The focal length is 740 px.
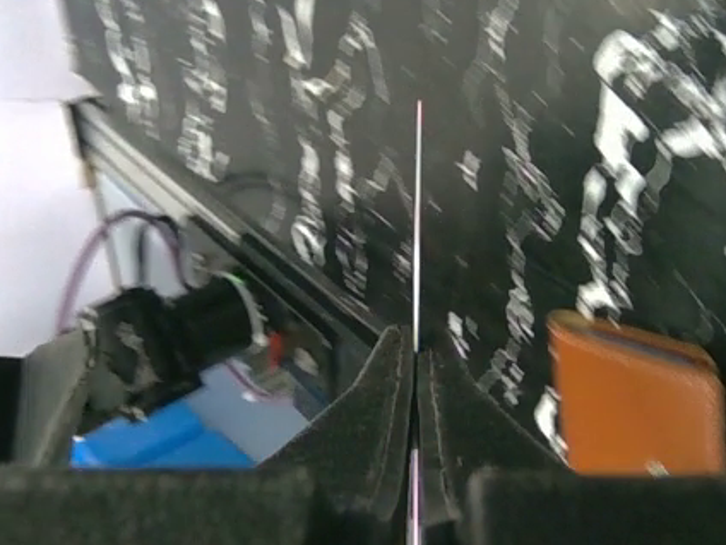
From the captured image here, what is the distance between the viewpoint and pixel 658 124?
9.94 inches

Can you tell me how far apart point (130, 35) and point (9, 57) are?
17.2 cm

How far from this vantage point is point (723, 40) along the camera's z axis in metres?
0.22

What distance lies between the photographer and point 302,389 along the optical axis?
584 millimetres

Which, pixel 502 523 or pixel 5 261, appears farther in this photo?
pixel 5 261

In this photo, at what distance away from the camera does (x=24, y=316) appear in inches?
32.76

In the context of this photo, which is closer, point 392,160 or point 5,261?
point 392,160

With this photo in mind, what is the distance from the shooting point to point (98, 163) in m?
0.78

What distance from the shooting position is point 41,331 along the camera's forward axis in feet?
2.81

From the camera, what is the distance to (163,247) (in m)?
0.70

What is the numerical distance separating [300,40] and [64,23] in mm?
386

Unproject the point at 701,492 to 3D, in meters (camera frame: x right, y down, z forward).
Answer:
(0.015, 0.010, 0.032)

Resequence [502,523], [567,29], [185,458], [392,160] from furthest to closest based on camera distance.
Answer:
[185,458] → [392,160] → [567,29] → [502,523]

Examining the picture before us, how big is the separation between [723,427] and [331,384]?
31.4cm

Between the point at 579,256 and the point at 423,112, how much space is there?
102 mm

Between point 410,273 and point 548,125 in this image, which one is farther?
point 410,273

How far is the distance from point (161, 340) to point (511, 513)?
502 mm

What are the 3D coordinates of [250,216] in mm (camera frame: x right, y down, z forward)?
(-79, -40, 540)

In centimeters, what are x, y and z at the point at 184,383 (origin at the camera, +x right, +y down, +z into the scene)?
(-11.9, 7.4, 51.6)

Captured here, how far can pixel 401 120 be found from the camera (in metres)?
0.36

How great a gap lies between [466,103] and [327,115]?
0.11 m

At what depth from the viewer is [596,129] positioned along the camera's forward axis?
274mm

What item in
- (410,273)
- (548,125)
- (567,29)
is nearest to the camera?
(567,29)
